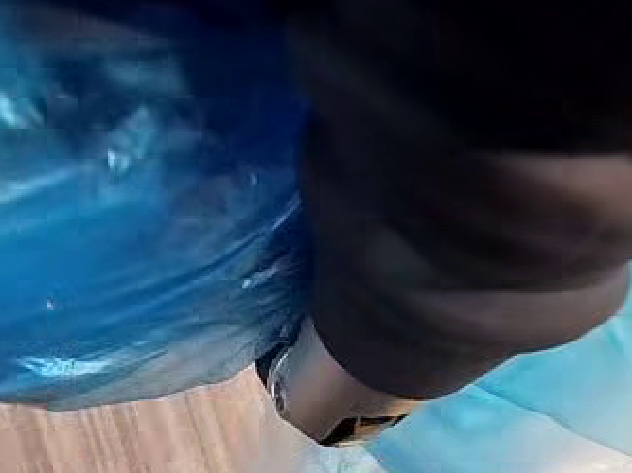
The estimated distance from the surface at (532, 280) to the surface at (205, 443) is 746 millimeters.
Comparing the surface at (445, 269) and the surface at (205, 443), the more distant object is the surface at (205, 443).
The Euclidean distance from the surface at (574, 315) to the surface at (379, 2) measures 58 millimeters.
The distance separating the surface at (362, 52) and the surface at (110, 156) is roughly 47 millimeters.
The distance from the camera to the surface at (574, 315) is 93 millimeters.
From the lens, the surface at (379, 2) is about 68 millimeters away.
The depth of the surface at (110, 156) is 98 millimeters.
The surface at (362, 52) is at a depth of 73 millimeters.
